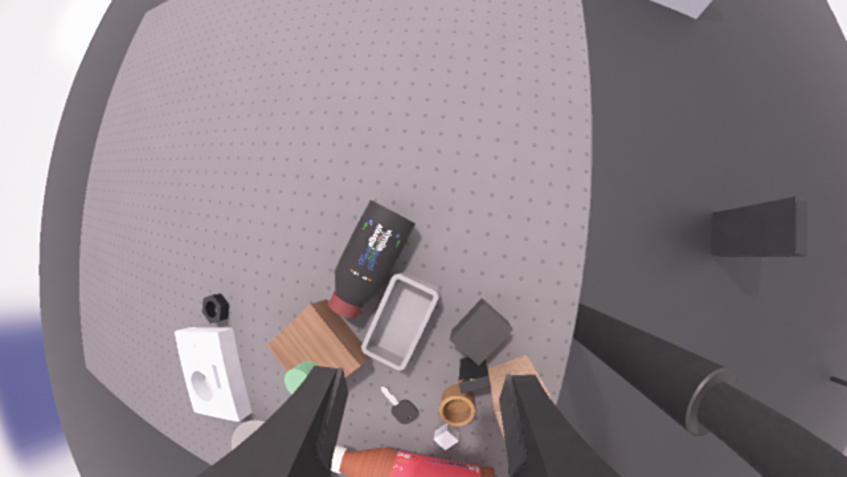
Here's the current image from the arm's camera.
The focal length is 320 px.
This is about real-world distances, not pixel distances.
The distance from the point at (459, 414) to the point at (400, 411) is 2.4 inches.
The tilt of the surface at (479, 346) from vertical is 90 deg.
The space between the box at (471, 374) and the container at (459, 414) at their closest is 0.7 inches.
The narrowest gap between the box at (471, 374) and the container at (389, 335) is 1.7 inches.
